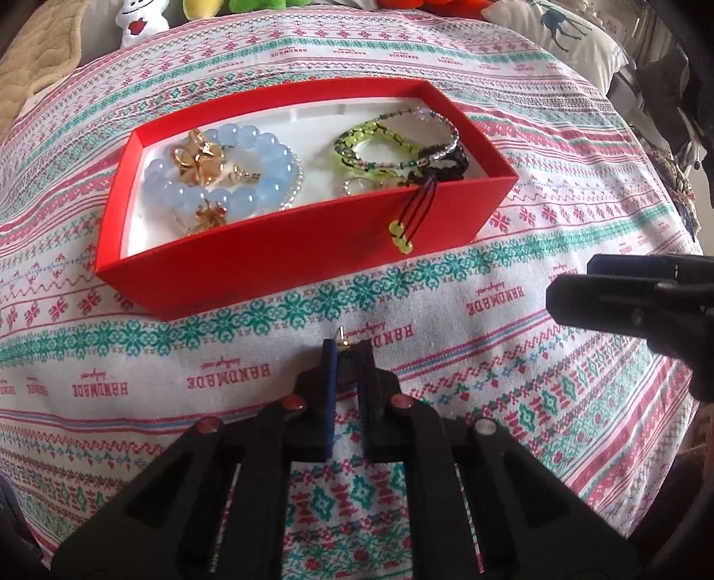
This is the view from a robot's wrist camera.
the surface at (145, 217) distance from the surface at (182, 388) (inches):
3.2
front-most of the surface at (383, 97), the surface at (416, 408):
surface at (416, 408)
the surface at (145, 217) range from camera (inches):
3.9
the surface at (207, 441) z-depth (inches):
2.3
